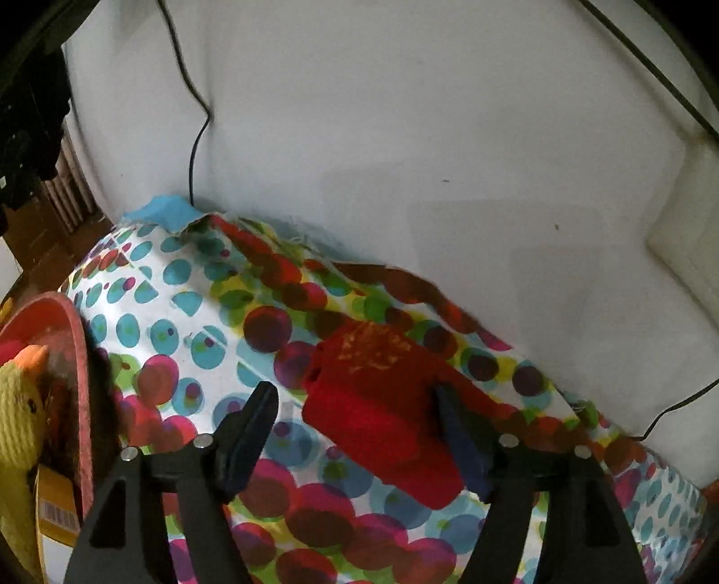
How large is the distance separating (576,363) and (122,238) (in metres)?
0.361

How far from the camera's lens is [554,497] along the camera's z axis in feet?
0.164

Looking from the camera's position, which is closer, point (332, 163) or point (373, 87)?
point (373, 87)

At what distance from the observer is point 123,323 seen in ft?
0.442

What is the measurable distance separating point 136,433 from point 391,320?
0.532 ft

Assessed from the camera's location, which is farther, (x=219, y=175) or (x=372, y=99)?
(x=219, y=175)

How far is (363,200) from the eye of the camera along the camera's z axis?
0.134 m

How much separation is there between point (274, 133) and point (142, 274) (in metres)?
0.135

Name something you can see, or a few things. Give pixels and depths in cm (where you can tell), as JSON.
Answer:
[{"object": "rolled red cloth", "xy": [382, 404], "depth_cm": 9.8}, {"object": "dotted tablecloth", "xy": [180, 342], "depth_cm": 13.9}, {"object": "red basket", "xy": [77, 360]}, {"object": "yellow knitted toy", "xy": [18, 431]}]

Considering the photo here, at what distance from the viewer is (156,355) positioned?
133mm

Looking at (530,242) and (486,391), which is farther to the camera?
(486,391)

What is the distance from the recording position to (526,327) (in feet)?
0.407

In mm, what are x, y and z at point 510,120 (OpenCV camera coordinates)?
(54, -66, 67)

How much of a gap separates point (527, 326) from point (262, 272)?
0.160 meters

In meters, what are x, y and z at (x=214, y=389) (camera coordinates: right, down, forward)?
(-0.077, 0.043, 0.132)

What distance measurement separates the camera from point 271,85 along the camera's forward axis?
0.107 m

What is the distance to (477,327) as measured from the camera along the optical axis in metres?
0.145

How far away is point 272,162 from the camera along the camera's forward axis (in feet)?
0.494
